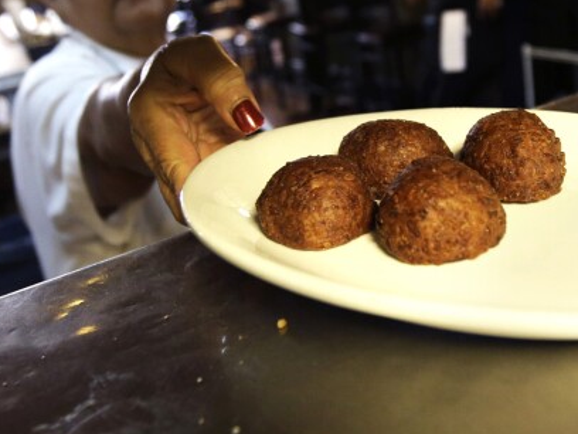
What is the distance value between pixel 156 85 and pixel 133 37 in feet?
3.27

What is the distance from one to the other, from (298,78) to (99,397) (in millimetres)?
7910

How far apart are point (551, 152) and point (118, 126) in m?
0.97

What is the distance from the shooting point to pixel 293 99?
307 inches

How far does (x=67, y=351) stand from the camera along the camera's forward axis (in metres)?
0.69

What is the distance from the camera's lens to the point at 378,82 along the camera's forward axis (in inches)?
240

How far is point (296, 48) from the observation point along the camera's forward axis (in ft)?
27.1

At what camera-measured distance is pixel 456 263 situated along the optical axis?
25.6 inches

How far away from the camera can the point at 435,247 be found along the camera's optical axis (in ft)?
2.09

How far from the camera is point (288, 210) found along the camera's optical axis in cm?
70

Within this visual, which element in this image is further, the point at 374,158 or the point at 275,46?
the point at 275,46

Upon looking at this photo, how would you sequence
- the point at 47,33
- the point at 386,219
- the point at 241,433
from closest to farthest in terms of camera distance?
the point at 241,433 < the point at 386,219 < the point at 47,33

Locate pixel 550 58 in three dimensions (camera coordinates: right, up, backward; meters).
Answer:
(1.54, 0.94, -4.38)

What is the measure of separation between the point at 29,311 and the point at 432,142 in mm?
435

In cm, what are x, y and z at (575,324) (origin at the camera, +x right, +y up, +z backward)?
(18, -7, -47)

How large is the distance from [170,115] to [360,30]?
5538 mm

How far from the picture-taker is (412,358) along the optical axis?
23.5 inches

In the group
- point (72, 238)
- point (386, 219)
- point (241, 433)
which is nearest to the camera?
point (241, 433)

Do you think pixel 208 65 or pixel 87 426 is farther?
pixel 208 65

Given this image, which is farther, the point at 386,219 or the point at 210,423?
the point at 386,219

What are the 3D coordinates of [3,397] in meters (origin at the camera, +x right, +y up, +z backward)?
(-0.22, -0.14, -0.65)

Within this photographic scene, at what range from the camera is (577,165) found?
31.5 inches

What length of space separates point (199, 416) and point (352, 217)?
0.75 feet
